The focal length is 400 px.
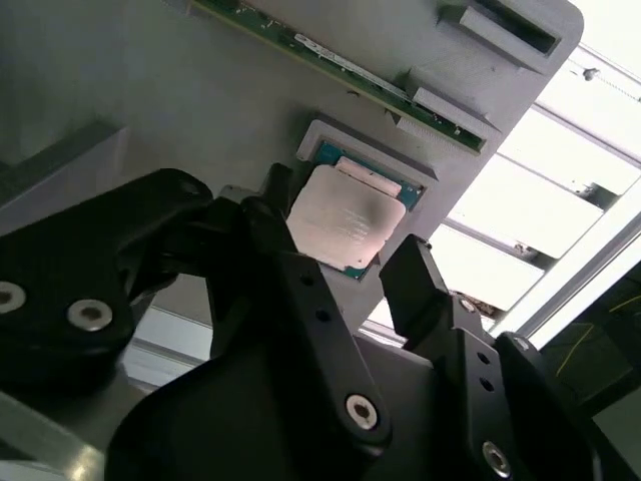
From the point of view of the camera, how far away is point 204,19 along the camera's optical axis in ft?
0.47

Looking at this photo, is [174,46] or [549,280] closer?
[174,46]

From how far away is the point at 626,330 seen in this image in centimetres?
120.4

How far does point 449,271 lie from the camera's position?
20.6cm

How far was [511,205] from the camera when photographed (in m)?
0.18

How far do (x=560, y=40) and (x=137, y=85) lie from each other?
0.15 m

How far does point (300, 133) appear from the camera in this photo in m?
0.16

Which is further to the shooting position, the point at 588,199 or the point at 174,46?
the point at 588,199

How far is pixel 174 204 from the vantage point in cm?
9.8

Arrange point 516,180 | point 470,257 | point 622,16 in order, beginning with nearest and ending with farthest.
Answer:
1. point 622,16
2. point 516,180
3. point 470,257

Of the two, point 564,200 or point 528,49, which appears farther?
point 564,200

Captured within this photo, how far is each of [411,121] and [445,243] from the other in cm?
8.1

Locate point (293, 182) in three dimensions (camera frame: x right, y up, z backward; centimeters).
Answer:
(-1.1, 2.4, -17.4)

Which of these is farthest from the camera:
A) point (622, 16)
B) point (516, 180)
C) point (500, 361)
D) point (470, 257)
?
point (470, 257)

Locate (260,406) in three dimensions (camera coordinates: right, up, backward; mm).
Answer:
(-10, -29, -67)

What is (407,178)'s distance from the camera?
0.16 m

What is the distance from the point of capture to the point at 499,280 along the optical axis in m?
0.21

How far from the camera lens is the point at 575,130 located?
0.17 m

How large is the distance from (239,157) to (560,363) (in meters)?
1.57

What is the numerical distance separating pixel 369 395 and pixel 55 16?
17.1 centimetres

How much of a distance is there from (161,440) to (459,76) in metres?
0.15

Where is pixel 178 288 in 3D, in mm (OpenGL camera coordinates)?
(-75, -27, -211)

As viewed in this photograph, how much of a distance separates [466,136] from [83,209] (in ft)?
0.40
